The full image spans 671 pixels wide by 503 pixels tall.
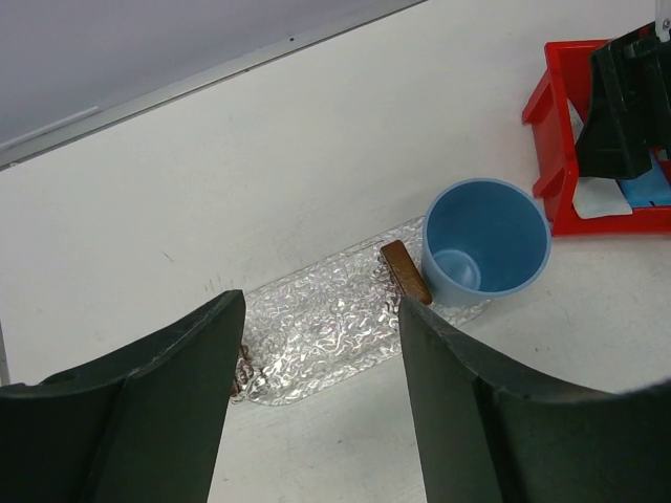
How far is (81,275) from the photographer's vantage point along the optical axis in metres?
0.447

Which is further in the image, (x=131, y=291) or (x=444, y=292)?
(x=131, y=291)

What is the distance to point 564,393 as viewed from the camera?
67 mm

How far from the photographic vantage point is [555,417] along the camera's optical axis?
4.6 centimetres

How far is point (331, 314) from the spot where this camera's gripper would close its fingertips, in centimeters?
26.5

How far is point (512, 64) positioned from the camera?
47.9cm

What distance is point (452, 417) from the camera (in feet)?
0.276

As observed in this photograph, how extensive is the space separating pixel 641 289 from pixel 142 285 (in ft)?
1.654

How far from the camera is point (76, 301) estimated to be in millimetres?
438

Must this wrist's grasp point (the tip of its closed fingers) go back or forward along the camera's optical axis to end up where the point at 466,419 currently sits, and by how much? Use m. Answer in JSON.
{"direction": "back", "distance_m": 0.073}

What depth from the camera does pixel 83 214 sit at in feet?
1.533

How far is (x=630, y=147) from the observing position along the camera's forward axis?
0.305 meters

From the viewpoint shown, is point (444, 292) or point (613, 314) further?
point (613, 314)

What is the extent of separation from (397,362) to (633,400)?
0.368m

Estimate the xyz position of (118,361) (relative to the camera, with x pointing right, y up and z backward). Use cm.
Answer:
(-4.4, -2.2, -8.4)

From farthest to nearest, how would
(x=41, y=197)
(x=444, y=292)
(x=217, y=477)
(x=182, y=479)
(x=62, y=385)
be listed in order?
(x=41, y=197) → (x=217, y=477) → (x=444, y=292) → (x=182, y=479) → (x=62, y=385)

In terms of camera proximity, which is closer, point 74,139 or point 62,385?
point 62,385

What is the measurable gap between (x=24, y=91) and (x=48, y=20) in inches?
4.03

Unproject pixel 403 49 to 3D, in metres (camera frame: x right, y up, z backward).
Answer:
(0.085, 0.250, -0.496)

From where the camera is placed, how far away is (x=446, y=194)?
0.300 m

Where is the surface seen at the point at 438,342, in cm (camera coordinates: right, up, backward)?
(2.5, -2.1, -9.8)

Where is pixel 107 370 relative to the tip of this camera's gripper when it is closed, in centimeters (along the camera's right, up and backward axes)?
(-3.8, -0.5, 7.1)

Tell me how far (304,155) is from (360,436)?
299mm

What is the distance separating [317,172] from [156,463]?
403mm

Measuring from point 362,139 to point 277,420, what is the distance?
30.9 centimetres

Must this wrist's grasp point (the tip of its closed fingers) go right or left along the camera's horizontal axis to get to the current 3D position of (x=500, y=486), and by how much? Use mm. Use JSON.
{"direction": "right", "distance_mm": 32}

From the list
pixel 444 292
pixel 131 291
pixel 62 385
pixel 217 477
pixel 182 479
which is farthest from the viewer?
pixel 131 291
